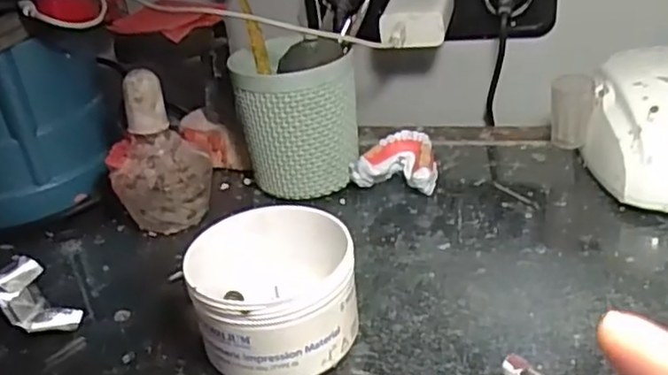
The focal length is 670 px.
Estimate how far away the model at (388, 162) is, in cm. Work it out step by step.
Opposite edges: (350, 166), (437, 166)
Real size: about 6.8 cm
Apparent size = 437 - 350 = 87 px
Depth = focal length * real size / apparent size = 670 * 6.8 / 87 = 52.4 cm
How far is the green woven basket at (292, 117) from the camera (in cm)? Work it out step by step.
Opposite edges: (293, 35), (292, 199)
Real size: about 13.2 cm
Apparent size = sqrt((293 - 292)^2 + (199 - 35)^2) = 164 px
Depth = focal length * real size / apparent size = 670 * 13.2 / 164 = 53.9 cm
